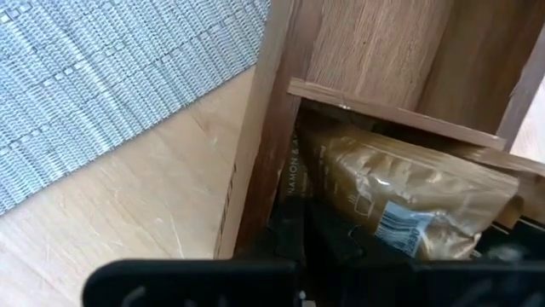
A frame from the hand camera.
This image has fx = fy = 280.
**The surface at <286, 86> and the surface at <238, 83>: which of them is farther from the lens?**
Farther: the surface at <238, 83>

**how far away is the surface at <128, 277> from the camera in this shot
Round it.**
Estimated at 4 cm.

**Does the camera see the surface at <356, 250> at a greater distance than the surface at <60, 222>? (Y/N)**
N

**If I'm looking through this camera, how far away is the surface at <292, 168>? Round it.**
It's 10 cm away.

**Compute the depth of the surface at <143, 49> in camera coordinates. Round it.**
The surface at <143, 49> sits about 10 cm away.

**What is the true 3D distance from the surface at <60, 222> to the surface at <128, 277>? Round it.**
Close to 10 cm.

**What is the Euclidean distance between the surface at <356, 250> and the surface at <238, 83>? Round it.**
The distance is about 7 cm.

